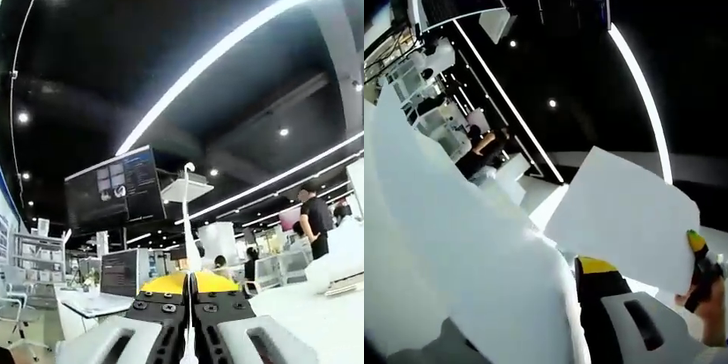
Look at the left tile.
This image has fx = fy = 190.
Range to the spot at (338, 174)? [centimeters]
Roughly 446.0 centimeters.
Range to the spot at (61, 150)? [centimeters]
Roughly 264.9 centimeters.
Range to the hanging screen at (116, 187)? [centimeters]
Roughly 86.3 centimeters.
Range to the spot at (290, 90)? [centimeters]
Roughly 205.6 centimeters.
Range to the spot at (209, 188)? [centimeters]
Roughly 369.6 centimeters.
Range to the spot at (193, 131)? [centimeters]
Roughly 284.4 centimeters.
